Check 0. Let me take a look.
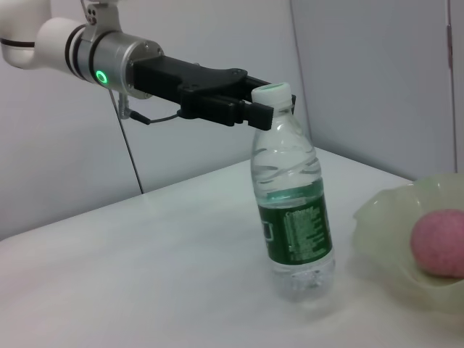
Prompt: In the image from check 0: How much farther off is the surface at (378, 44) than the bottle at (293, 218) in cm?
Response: 23.9cm

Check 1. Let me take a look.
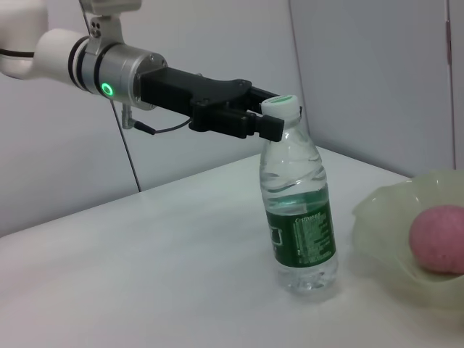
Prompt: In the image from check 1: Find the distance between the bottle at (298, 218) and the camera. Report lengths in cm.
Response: 37.8cm

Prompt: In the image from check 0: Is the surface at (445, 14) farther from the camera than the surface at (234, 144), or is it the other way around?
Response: the surface at (234, 144)

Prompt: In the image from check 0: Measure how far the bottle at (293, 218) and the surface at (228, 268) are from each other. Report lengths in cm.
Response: 15.9cm

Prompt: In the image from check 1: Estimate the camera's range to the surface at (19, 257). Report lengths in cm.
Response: 64.0cm

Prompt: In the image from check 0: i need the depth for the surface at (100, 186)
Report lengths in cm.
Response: 80.4cm

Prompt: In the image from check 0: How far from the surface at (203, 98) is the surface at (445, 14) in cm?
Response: 31.0cm

